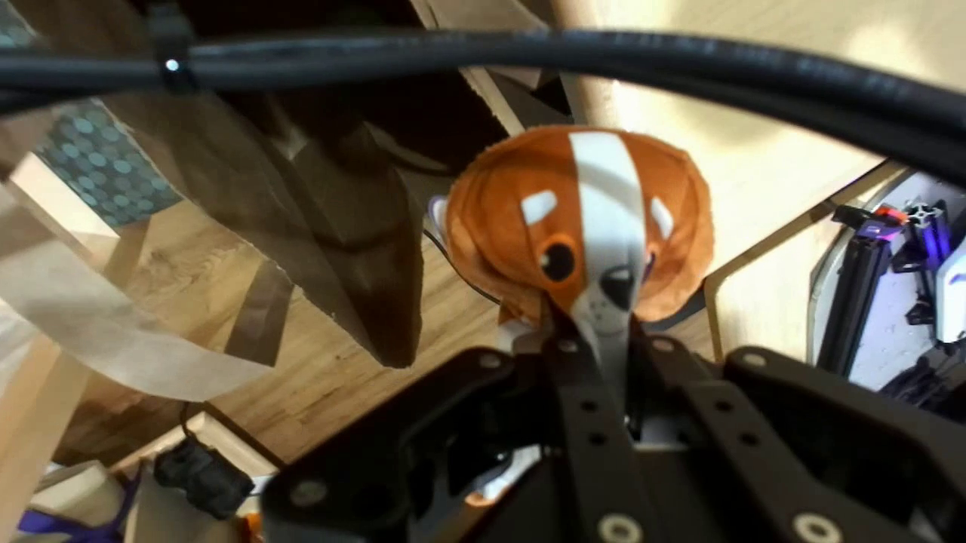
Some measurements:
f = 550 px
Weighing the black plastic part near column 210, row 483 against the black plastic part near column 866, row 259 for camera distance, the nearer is the black plastic part near column 866, row 259.
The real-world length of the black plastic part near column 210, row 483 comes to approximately 21.4 centimeters.
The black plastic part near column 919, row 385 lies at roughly 74.7 centimeters from the camera.
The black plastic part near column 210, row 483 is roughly 12.4 centimeters across.
